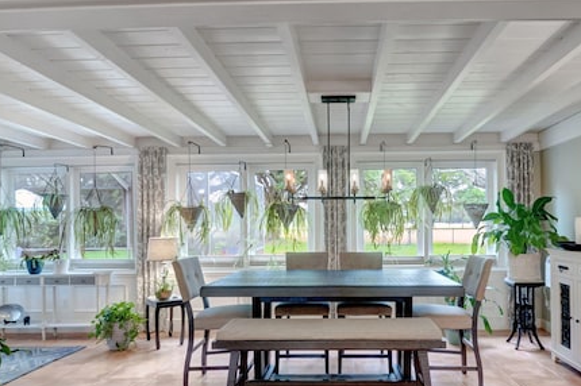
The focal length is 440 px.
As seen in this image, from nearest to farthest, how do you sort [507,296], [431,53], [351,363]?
1. [431,53]
2. [351,363]
3. [507,296]

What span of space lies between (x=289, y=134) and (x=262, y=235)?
1.31m

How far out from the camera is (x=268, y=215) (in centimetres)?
519

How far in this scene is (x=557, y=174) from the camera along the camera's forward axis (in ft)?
15.5

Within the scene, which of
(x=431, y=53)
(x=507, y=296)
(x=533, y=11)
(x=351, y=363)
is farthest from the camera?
(x=507, y=296)

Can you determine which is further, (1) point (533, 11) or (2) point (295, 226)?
(2) point (295, 226)

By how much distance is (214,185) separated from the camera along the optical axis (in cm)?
572

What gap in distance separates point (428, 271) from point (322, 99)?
5.91 feet

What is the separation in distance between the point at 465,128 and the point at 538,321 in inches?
99.5

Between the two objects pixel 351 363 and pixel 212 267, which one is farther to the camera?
pixel 212 267

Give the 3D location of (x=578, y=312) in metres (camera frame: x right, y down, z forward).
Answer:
(2.38, 0.99, 3.35)

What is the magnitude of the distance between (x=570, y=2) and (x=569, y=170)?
3.52 meters

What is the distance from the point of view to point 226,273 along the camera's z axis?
5.42 m

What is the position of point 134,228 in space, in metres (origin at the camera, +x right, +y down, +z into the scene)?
(-1.95, 0.46, 5.72)

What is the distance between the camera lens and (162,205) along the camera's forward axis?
555 cm

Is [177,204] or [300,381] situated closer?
[300,381]

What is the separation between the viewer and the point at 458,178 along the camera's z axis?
5363mm

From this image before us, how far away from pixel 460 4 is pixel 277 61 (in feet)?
5.24

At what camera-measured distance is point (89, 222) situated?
557 cm

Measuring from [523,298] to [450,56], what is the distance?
3.17 m

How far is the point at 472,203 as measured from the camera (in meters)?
5.00

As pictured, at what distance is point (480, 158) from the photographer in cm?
533

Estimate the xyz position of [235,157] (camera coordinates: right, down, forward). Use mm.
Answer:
(-679, -448, 5698)
